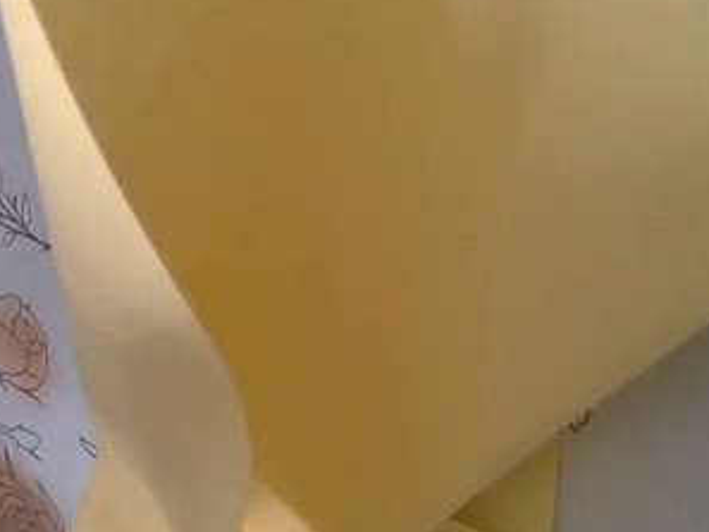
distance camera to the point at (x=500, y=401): 8 cm.
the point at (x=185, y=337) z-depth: 9 cm.
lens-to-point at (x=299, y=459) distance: 9 cm.
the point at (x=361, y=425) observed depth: 9 cm.
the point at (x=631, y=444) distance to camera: 9 cm.
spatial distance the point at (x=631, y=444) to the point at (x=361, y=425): 2 cm.
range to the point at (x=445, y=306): 8 cm.
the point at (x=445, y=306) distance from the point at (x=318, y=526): 3 cm.
